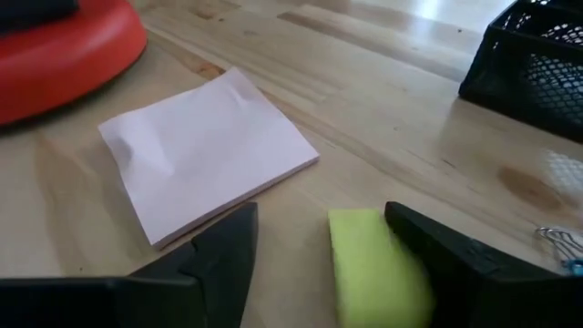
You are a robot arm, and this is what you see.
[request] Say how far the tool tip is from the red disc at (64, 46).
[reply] Approx. 15.5 centimetres.
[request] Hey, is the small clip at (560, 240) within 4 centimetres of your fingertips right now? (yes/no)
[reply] No.
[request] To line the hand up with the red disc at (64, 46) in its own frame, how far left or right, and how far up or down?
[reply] 12.8 centimetres to the left and 6.0 centimetres up.
